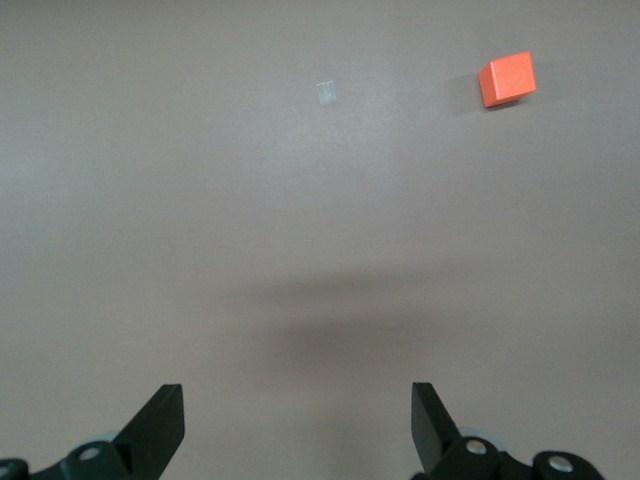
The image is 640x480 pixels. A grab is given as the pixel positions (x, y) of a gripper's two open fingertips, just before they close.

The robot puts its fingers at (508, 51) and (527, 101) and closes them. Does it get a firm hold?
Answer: Yes

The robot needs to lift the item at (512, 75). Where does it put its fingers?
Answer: [[500, 50], [507, 112]]

